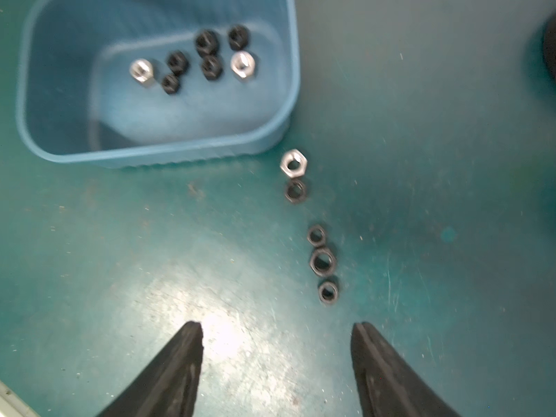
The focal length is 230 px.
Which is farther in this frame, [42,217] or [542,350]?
[42,217]

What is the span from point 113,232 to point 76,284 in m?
0.063

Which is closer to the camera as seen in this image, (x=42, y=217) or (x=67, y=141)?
(x=67, y=141)

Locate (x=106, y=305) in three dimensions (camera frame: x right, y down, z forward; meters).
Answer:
(-0.178, 0.094, 0.237)

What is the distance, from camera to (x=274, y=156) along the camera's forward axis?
24.8 centimetres

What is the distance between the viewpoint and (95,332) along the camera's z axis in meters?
0.234

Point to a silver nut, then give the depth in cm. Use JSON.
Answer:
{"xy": [293, 163], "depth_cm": 24.4}

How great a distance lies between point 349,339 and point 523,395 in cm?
14.7

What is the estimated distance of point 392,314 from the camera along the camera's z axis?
0.727ft

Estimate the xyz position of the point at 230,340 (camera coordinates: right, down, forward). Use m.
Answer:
(-0.046, 0.119, 0.226)

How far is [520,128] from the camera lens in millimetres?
237

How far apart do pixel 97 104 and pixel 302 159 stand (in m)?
0.242

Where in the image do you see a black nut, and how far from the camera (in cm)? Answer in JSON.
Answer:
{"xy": [295, 190], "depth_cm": 24.1}

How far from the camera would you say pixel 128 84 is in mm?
264

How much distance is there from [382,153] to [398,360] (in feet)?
0.674

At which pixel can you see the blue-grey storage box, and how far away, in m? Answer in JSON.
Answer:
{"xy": [155, 151], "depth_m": 0.187}

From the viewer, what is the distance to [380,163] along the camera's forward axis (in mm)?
241

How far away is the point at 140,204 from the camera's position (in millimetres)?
249

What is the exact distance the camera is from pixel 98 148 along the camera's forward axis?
252 millimetres

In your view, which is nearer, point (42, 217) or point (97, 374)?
point (97, 374)
